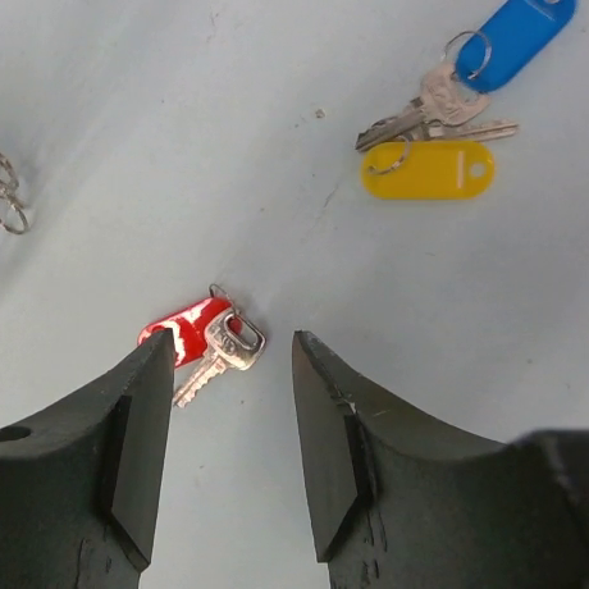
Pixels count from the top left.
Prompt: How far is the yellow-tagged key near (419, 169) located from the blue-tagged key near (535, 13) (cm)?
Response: Approximately 6.7 centimetres

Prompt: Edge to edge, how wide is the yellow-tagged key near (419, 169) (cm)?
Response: Approximately 2.1 centimetres

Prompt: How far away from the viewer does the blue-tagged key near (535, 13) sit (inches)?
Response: Approximately 6.9 inches

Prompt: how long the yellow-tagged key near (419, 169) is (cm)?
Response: Approximately 4.6 centimetres

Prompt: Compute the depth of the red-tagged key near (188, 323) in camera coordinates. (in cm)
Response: Approximately 20.9 centimetres

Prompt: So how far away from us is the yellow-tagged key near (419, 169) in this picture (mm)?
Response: Approximately 184 millimetres

